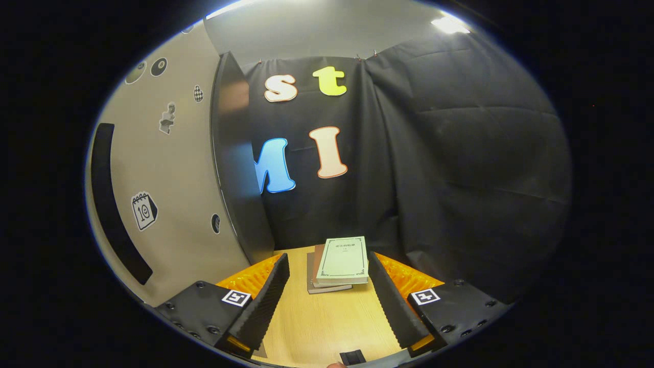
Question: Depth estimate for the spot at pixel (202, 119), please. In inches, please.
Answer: 9.4 inches

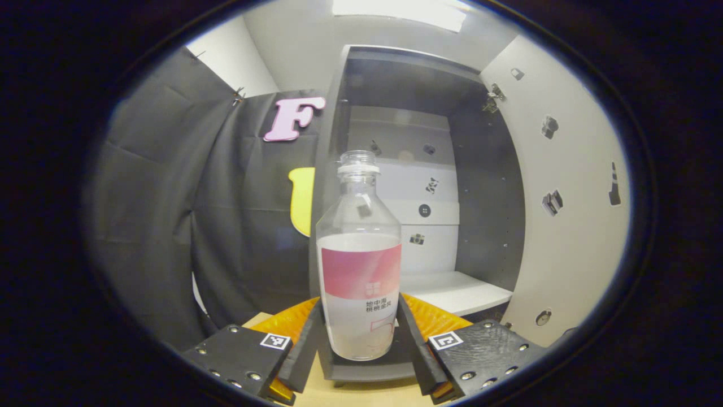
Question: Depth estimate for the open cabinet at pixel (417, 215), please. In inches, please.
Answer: 20.3 inches

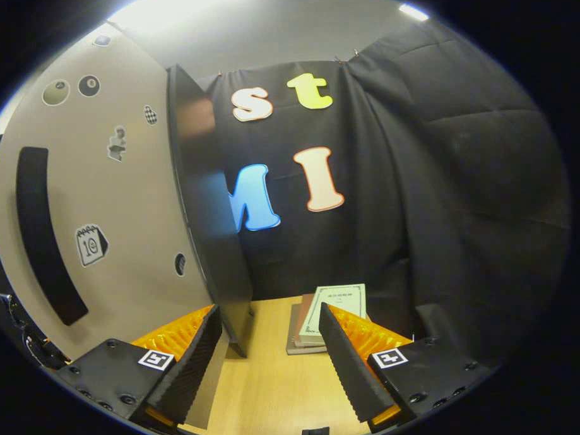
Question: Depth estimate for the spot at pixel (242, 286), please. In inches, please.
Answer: 23.2 inches

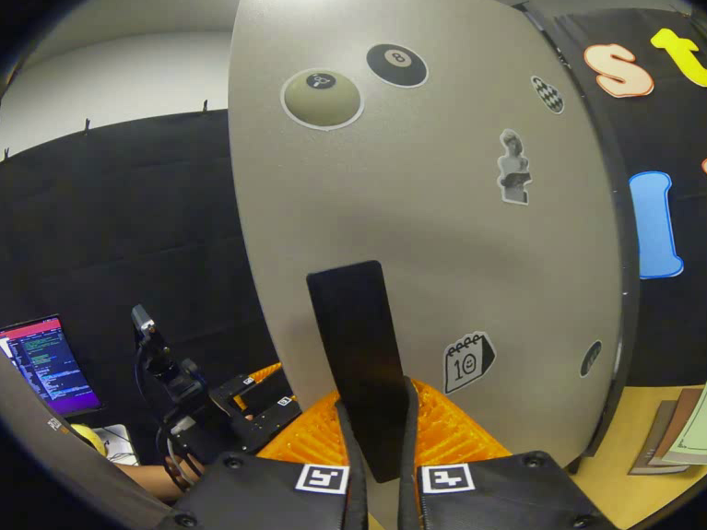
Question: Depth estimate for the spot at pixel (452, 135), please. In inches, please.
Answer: 5.3 inches

